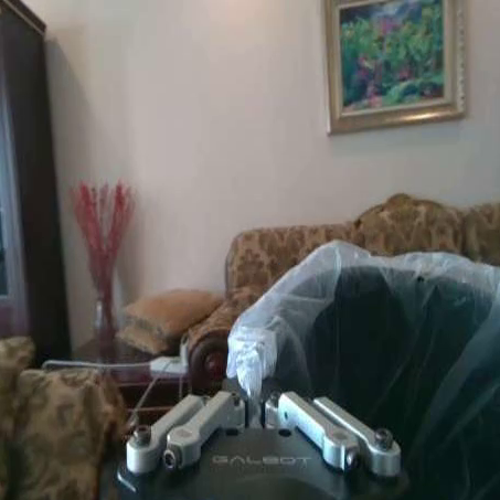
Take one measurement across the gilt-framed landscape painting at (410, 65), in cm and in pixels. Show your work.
Real size ≈ 77.9 cm
Edges: (327, 66), (463, 65)
Size in the image = √((463 - 327)² + (66 - 65)²) = 136 px
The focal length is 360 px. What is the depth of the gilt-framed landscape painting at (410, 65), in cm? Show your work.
Distance = focal length × real size / size in the image = 360 × 77.9 / 136 = 206.2 cm
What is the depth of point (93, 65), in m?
2.32
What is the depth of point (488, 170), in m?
2.10
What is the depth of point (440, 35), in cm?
208.2
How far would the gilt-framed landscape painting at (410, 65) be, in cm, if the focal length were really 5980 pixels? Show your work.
Distance = focal length × real size / size in the image = 5980 × 77.9 / 136 = 3425.3 cm
